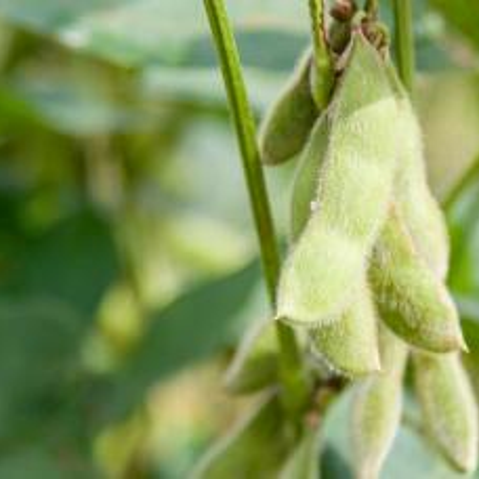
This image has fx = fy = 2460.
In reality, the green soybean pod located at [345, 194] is 0.012 metres wide.
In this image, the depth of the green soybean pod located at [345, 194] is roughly 0.409 metres.
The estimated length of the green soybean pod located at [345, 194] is 0.046 metres.
